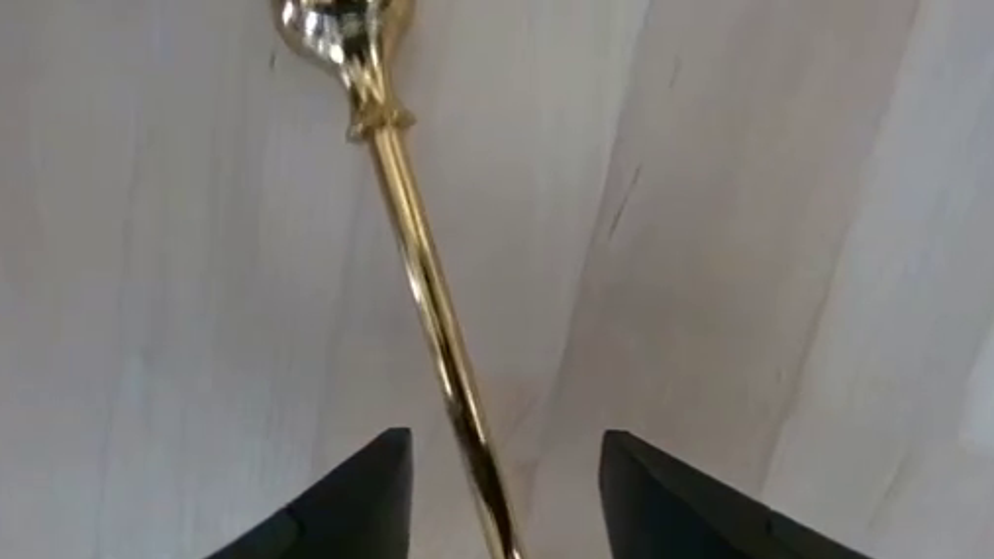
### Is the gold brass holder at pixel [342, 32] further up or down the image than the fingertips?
up

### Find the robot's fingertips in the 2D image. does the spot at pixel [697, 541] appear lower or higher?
lower

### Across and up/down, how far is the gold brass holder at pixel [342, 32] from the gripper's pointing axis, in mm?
32 millimeters to the left; 69 millimeters up

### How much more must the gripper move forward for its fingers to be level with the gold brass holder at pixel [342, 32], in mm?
about 36 millimeters

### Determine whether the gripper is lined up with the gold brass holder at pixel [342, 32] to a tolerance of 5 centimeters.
no

